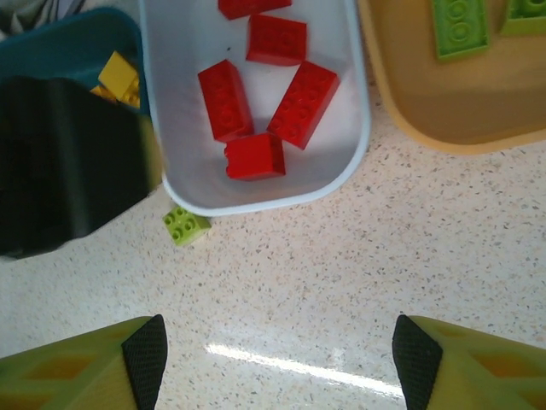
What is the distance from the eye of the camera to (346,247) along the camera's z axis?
10.81 inches

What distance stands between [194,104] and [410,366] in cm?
28.5

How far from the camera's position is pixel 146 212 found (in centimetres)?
34.7

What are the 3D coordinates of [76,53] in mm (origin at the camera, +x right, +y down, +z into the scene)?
(-206, -162, 344)

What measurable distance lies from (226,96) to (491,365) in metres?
0.27

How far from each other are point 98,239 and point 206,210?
0.642ft

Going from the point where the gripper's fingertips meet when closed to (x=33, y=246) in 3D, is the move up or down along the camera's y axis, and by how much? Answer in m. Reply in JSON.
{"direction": "up", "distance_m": 0.021}

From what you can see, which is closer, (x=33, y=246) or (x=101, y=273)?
(x=33, y=246)

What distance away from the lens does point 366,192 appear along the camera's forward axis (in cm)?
26.9

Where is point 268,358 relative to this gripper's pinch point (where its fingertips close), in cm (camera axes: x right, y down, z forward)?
(-0.7, 10.0, 20.6)

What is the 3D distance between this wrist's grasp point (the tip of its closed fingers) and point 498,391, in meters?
0.05

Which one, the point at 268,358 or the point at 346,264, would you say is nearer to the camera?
the point at 346,264

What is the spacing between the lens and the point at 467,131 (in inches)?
9.46

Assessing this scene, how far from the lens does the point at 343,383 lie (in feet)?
0.90

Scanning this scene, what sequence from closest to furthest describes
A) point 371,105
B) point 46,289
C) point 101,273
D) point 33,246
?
1. point 33,246
2. point 371,105
3. point 101,273
4. point 46,289

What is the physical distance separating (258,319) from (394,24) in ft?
0.88

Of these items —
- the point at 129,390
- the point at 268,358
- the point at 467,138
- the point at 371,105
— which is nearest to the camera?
the point at 129,390

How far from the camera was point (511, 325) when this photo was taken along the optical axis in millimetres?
234

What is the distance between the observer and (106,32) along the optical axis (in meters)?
0.31

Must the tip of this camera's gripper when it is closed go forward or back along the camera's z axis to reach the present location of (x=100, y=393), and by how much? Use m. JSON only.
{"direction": "back", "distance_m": 0.032}

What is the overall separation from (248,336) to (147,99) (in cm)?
22.3

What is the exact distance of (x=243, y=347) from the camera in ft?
1.01

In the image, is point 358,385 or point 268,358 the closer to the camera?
point 358,385

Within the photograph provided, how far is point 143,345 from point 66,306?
38.4 centimetres

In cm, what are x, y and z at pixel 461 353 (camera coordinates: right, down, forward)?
(3.8, 2.9, 6.7)

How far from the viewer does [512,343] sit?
0.231 ft

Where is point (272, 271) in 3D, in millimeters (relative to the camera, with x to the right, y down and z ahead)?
(-2, 56, 298)
